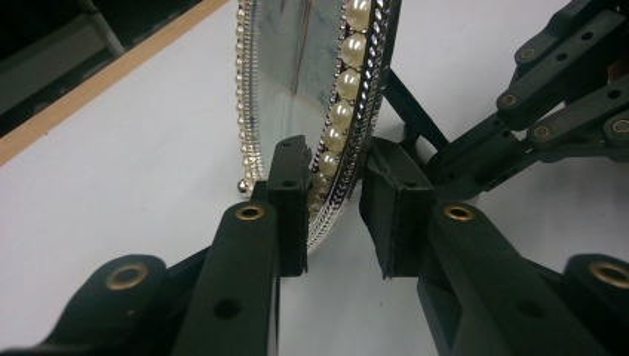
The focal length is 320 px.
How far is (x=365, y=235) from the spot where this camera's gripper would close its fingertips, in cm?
7.7

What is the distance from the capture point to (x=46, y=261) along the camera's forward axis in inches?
7.76

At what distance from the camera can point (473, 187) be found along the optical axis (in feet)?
0.466

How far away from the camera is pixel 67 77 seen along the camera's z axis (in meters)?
1.533

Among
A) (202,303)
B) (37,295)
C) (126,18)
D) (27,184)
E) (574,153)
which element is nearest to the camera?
(202,303)

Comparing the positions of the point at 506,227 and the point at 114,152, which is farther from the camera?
the point at 114,152

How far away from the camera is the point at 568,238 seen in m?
0.153

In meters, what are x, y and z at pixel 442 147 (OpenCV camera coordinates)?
(0.064, -0.015, 0.160)

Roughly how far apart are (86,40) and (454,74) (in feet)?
6.145

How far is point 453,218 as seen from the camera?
74 millimetres

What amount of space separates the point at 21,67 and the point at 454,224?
190.5 cm

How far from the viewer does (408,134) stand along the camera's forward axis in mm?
206

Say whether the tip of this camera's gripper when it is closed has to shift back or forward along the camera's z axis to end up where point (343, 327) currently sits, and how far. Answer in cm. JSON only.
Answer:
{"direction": "forward", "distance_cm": 3.7}

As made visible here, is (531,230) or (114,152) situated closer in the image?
(531,230)

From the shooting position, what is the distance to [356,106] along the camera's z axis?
84 millimetres

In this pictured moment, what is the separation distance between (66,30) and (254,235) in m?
1.938

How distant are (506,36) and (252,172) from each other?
254 millimetres

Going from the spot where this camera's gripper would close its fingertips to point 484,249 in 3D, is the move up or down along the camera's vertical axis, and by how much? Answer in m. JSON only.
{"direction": "down", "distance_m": 0.019}

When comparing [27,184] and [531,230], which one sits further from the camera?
[27,184]

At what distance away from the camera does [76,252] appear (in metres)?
0.198

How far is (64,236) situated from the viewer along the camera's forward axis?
0.208 m

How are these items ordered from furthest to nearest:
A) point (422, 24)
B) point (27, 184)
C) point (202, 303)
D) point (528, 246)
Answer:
point (422, 24) → point (27, 184) → point (528, 246) → point (202, 303)

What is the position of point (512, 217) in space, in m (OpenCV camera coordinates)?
(0.102, 0.020, 0.165)

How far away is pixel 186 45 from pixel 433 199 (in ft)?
1.264

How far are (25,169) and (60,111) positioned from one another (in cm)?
11.5

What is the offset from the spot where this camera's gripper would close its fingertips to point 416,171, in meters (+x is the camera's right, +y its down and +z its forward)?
(0.023, 0.003, -0.020)

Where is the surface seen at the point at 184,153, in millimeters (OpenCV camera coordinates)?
(-98, -19, 243)
